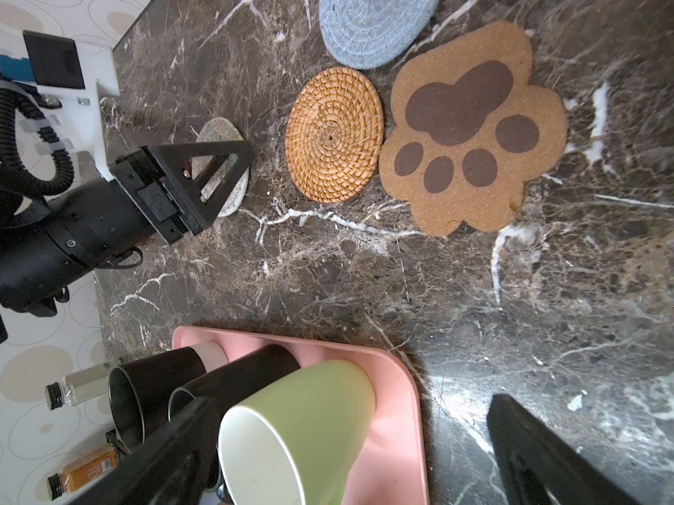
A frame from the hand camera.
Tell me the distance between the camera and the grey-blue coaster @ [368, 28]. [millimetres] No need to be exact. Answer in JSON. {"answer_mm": 219}
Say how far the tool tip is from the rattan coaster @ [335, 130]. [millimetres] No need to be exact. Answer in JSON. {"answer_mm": 210}
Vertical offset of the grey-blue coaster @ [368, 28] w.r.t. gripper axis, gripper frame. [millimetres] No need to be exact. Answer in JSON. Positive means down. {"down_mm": -132}
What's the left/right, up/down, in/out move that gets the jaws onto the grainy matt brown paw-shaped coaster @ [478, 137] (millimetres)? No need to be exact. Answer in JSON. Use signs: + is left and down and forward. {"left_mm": -84, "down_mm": -66, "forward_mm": 133}
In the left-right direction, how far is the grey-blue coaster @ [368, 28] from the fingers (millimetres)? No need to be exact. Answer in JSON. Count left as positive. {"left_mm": -15}
